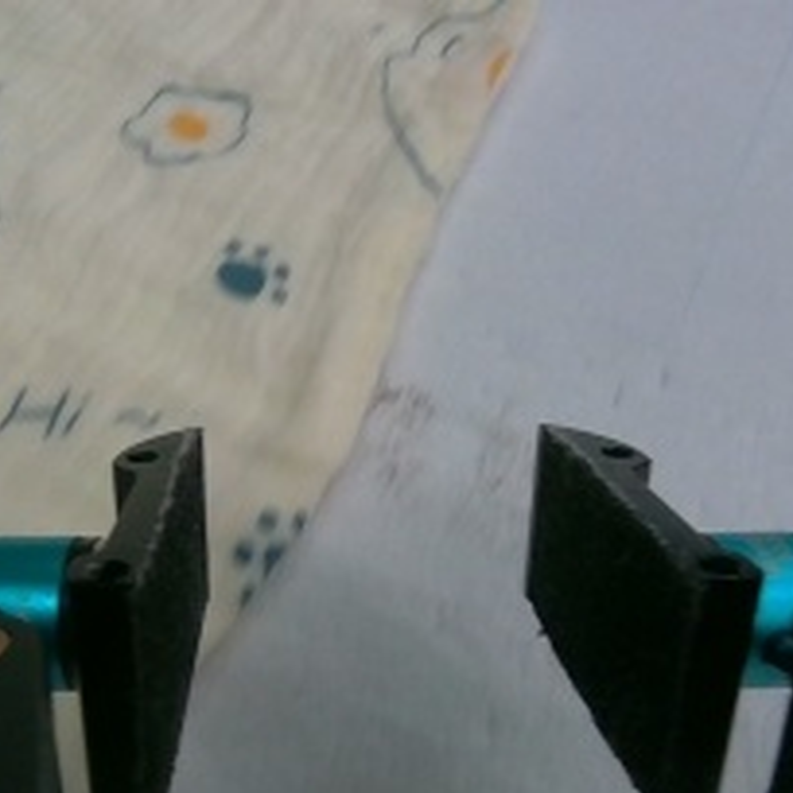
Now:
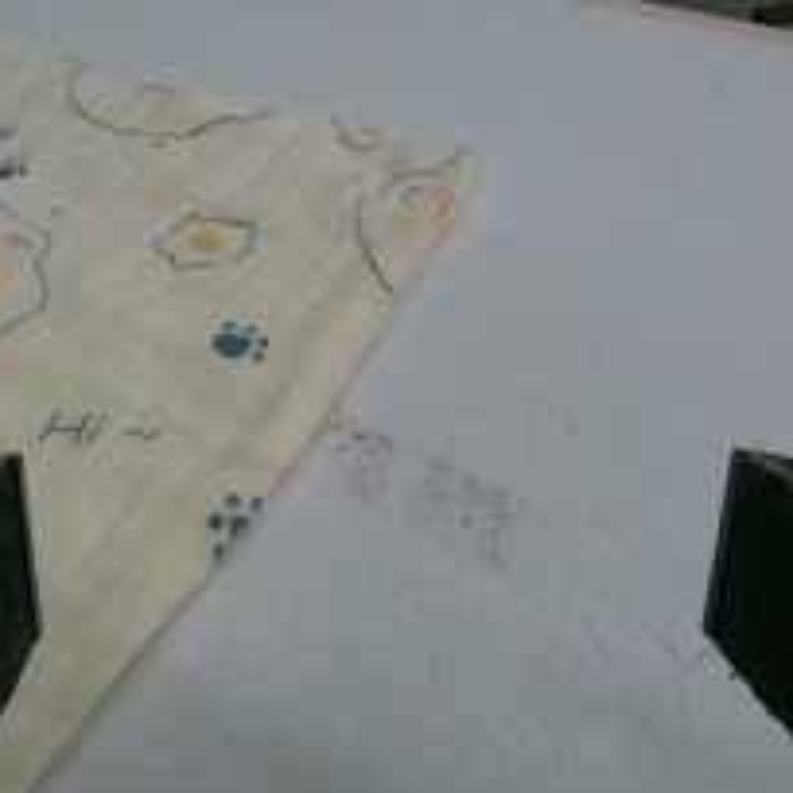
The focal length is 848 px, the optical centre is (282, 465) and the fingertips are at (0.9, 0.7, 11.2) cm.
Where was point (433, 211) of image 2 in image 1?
[483, 71]
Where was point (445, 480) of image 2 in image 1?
[503, 458]
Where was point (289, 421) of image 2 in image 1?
[334, 394]
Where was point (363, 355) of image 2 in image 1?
[410, 285]
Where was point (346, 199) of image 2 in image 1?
[368, 57]
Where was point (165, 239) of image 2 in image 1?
[135, 121]
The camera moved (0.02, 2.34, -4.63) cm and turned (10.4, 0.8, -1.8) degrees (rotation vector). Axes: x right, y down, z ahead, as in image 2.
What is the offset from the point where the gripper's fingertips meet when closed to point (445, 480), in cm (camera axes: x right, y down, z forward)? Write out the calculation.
Same point in image 1: (503, 458)
Lens distortion: small
Without the rotation = (503, 458) rotated by (-10.4, -0.8, 1.8) degrees = (491, 620)
Shift in y = 620 - 480 = 140 px
Pixels from centre = 620 - 465 = 155 px
Depth = (focal length × move down - pixels from centre × move ahead) / shift = (848 × 2.34 - 155 × (-4.63)) / 140 = (1984.32 - (-717.65)) / 140 = 2701.97 / 140 = 19.3 cm
Right of the camera = (x - centre x) × depth / focal length = (445 - 282) × 19.3 / 848 = 3.7 cm
Down from the camera = (y - centre y) × depth / focal length = (480 - 465) × 19.3 / 848 = 0.3 cm
From the fingertips = (right, down, depth) - fingertips = (3.7, 0.3, 19.3) - (0.9, 0.7, 11.2) = (2.8, -0.4, 8.1) cm
Between the fingers? no
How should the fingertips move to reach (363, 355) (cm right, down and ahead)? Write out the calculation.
Same point in image 1: (410, 285)
Lens distortion: small
Without the rotation = (410, 285) rotated by (-10.4, -0.8, 1.8) degrees = (398, 446)
Shift in y = 446 - 355 = 91 px
Pixels from centre = 446 - 465 = -19 px
Depth = (focal length × move down - pixels from centre × move ahead) / shift = (848 × 2.34 - (-19) × (-4.63)) / 91 = (1984.32 - 87.97) / 91 = 1896.35 / 91 = 20.8 cm
Right of the camera = (x - centre x) × depth / focal length = (363 - 282) × 20.8 / 848 = 2.0 cm
Down from the camera = (y - centre y) × depth / focal length = (355 - 465) × 20.8 / 848 = -2.7 cm
From the fingertips = (right, down, depth) - fingertips = (2.0, -2.7, 20.8) - (0.9, 0.7, 11.2) = (1.1, -3.4, 9.6) cm
Between the fingers? no
